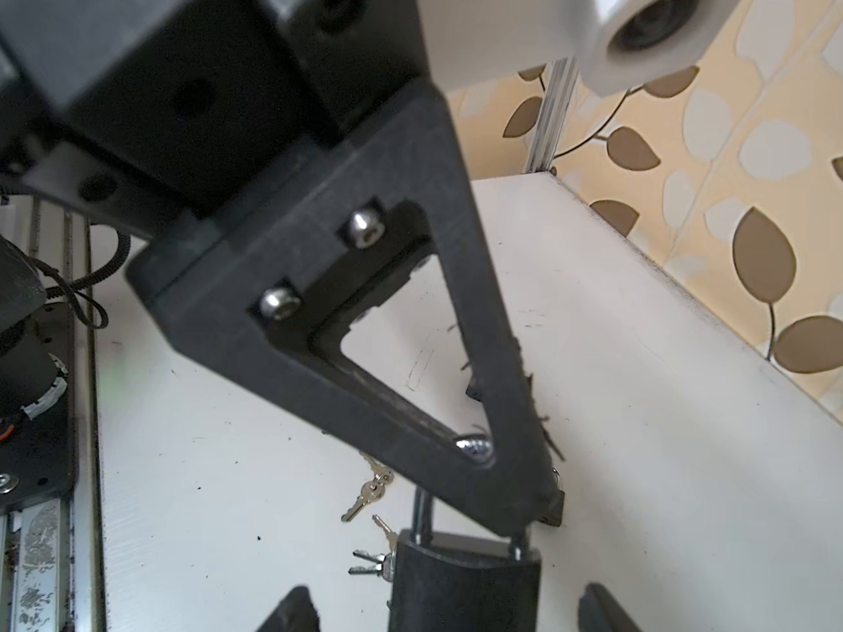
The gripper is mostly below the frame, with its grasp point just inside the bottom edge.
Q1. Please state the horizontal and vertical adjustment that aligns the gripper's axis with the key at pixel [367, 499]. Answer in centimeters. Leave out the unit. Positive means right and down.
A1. [-6.4, 16.7]

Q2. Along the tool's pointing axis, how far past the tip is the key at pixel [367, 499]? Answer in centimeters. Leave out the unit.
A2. 20.9

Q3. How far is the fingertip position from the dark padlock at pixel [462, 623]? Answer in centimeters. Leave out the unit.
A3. 0.6

